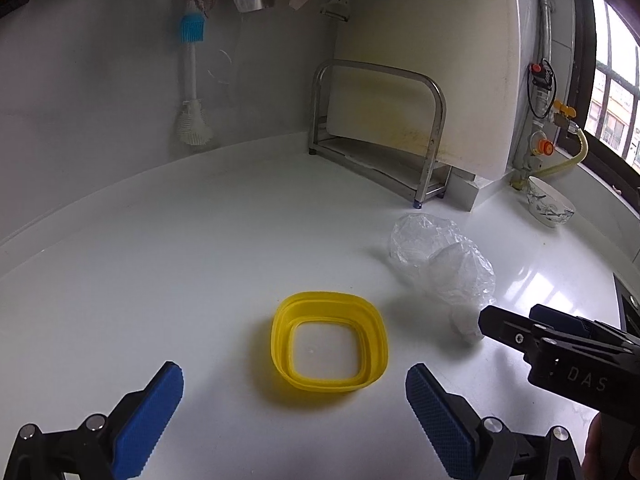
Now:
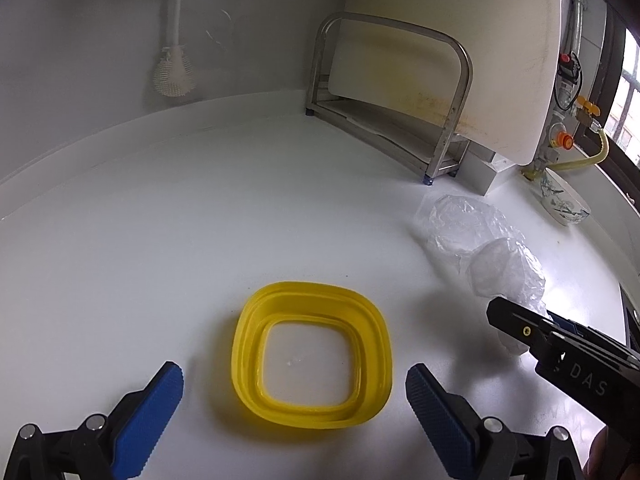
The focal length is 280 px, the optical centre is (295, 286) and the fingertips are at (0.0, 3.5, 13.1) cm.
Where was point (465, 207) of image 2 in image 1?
[424, 223]
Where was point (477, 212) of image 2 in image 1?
[434, 226]
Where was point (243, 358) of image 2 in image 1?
[278, 351]
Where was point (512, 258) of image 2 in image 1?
[465, 258]
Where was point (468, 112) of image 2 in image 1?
[445, 141]
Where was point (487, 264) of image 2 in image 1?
[444, 265]
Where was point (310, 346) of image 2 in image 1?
[327, 339]
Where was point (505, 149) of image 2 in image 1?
[478, 168]
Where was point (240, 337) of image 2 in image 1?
[275, 333]
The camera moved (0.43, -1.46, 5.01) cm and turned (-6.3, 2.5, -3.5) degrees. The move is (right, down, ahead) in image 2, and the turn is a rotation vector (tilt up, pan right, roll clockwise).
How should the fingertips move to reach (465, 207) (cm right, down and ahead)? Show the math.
Same point in image 1: (424, 223)
Lens distortion: too large to triangulate
Estimated depth ≈ 16.9 cm
Right of the camera ≈ 12.3 cm
Down from the camera ≈ -5.7 cm
Offset = (right, down, depth) − fingertips = (12.3, -5.7, 16.9) − (0.0, 3.5, 13.1) = (12.3, -9.2, 3.8) cm
Between the fingers? no
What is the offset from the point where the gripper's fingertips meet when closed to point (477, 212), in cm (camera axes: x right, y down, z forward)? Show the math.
Same point in image 1: (434, 226)
Lens distortion: too large to triangulate
Estimated depth ≈ 16.5 cm
Right of the camera ≈ 13.1 cm
Down from the camera ≈ -5.3 cm
Offset = (right, down, depth) − fingertips = (13.1, -5.3, 16.5) − (0.0, 3.5, 13.1) = (13.1, -8.8, 3.4) cm
Between the fingers? no
